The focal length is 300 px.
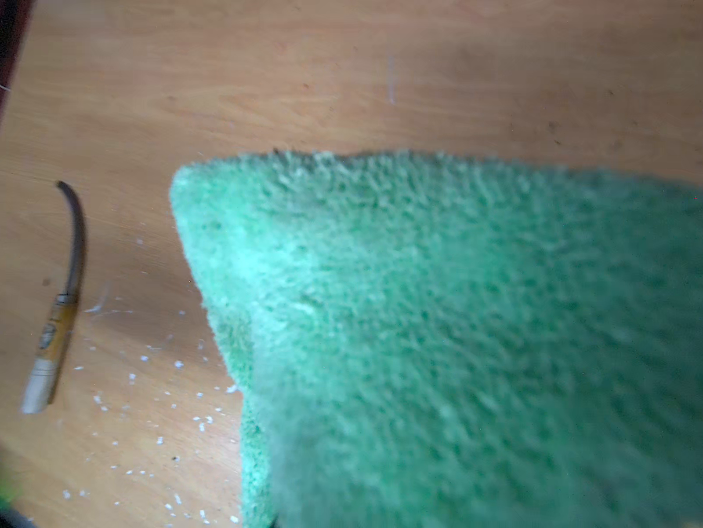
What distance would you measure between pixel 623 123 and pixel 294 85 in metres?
0.300

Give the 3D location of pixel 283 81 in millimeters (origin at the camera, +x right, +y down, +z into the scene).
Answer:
(-78, -193, 329)

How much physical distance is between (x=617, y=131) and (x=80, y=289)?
1.966 feet

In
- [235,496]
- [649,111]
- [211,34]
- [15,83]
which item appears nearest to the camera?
[649,111]

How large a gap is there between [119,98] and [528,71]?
0.502 meters

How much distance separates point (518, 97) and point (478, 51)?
56 mm

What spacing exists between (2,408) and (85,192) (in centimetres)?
30.4

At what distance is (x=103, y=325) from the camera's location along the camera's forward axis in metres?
0.355

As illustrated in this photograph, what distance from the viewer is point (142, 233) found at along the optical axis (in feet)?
1.167

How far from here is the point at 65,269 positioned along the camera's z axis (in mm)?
383

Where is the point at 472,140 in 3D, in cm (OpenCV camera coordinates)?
(10.7, -10.3, 27.1)

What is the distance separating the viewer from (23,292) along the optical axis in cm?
39.9

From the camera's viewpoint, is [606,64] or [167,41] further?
[167,41]

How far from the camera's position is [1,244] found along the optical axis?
0.423 meters

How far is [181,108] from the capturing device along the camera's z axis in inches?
14.30

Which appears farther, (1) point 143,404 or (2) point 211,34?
(2) point 211,34

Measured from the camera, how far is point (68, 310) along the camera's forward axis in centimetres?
35.9

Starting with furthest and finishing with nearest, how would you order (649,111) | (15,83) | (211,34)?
(15,83) > (211,34) > (649,111)

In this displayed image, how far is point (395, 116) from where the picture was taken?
0.954 ft

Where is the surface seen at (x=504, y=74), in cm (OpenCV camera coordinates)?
(13.5, -15.7, 27.0)

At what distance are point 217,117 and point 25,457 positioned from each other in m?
0.482

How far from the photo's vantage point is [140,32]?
1.315 ft

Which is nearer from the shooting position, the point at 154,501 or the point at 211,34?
the point at 154,501
